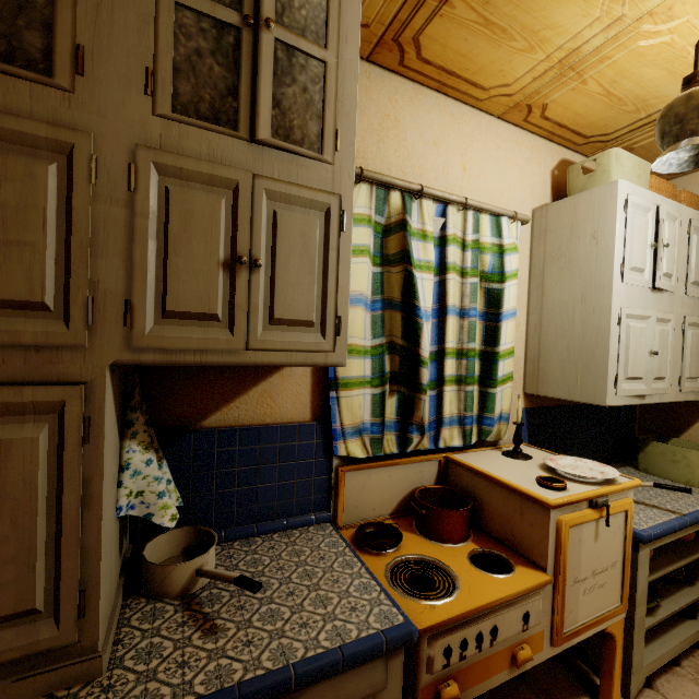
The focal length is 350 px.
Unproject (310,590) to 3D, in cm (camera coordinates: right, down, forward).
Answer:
(-13, 78, 113)

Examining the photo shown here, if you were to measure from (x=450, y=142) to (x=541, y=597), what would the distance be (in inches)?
82.4

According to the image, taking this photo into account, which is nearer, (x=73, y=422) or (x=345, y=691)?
(x=73, y=422)

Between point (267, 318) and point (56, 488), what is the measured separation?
0.62m

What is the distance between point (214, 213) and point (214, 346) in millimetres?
339

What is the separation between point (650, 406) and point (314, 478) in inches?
106

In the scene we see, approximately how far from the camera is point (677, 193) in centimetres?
222

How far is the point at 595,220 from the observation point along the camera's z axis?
71.0 inches

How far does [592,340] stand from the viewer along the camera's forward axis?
70.9 inches

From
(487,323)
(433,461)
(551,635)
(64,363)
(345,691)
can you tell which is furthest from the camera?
(487,323)

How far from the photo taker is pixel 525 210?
2111 mm

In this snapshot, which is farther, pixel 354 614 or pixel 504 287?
pixel 504 287

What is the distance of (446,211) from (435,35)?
71 centimetres

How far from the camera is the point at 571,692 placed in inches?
65.3

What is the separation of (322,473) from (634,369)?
1.64m

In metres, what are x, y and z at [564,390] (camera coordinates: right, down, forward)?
(1.18, 0.23, 1.93)

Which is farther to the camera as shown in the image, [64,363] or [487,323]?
[487,323]

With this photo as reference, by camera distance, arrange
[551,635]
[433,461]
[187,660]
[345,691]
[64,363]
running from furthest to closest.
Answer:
[433,461] → [551,635] → [345,691] → [187,660] → [64,363]

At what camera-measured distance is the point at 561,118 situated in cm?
197

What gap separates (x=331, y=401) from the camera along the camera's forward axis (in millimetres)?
1524

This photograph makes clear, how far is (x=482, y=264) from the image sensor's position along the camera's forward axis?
1907 mm

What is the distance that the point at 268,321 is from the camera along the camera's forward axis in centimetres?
98

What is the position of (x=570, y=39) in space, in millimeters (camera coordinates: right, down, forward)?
(929, -1300, 1468)
